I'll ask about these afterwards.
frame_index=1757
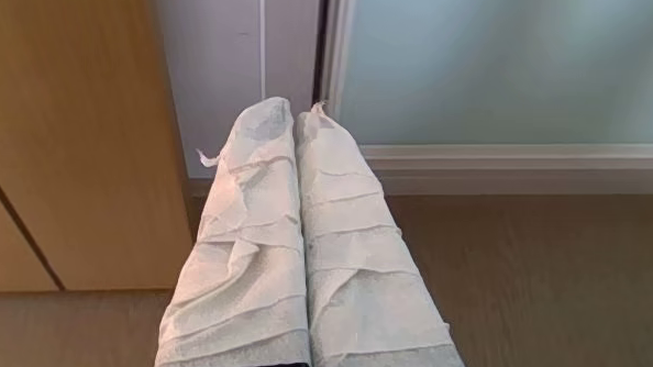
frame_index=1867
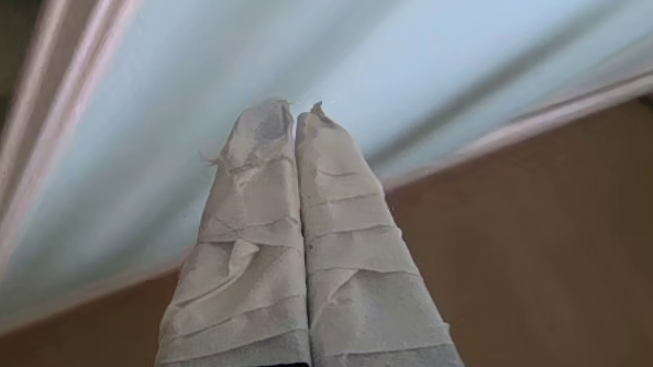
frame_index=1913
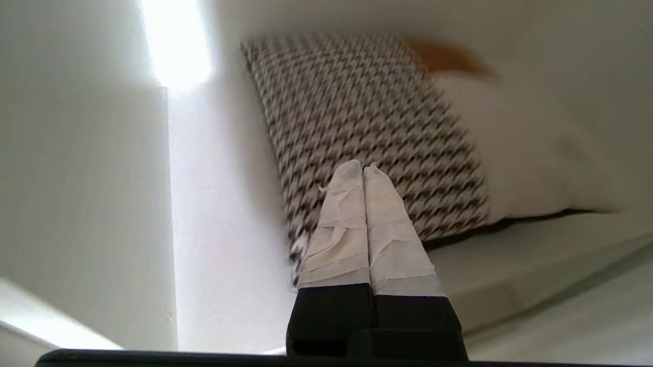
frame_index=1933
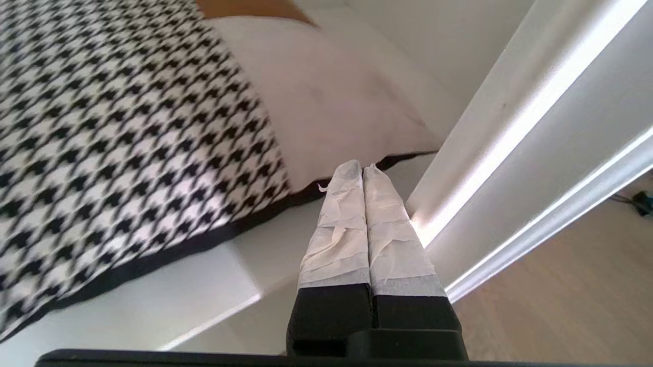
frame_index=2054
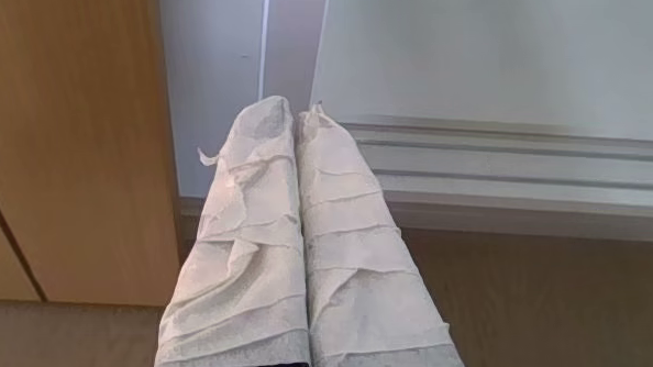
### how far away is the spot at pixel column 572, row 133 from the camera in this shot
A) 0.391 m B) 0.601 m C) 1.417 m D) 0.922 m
D)

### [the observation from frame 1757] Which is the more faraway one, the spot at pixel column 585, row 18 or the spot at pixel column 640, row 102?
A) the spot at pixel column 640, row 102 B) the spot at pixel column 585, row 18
A)

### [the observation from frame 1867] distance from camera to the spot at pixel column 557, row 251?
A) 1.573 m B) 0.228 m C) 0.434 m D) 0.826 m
A)

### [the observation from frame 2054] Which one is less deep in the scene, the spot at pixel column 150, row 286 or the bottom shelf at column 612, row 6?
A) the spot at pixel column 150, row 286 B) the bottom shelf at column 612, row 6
A)

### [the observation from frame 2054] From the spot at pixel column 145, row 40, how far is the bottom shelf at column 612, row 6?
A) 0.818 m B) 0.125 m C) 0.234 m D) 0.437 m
A)

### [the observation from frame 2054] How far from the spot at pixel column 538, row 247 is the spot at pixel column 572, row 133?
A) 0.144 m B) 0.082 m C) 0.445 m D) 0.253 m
A)

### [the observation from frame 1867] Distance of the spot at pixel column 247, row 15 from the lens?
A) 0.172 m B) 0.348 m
B)

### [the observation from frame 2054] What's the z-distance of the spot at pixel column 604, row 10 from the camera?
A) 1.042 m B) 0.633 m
A)

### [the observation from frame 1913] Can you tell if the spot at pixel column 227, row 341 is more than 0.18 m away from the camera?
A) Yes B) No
A)

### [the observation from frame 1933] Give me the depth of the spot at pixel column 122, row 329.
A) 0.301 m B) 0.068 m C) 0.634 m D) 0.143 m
A)

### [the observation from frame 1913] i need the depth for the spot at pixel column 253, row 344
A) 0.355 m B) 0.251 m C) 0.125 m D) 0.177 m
A)

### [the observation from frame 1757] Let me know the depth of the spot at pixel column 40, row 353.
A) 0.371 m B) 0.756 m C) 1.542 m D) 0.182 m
B)

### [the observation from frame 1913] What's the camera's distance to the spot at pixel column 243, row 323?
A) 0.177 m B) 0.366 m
B)

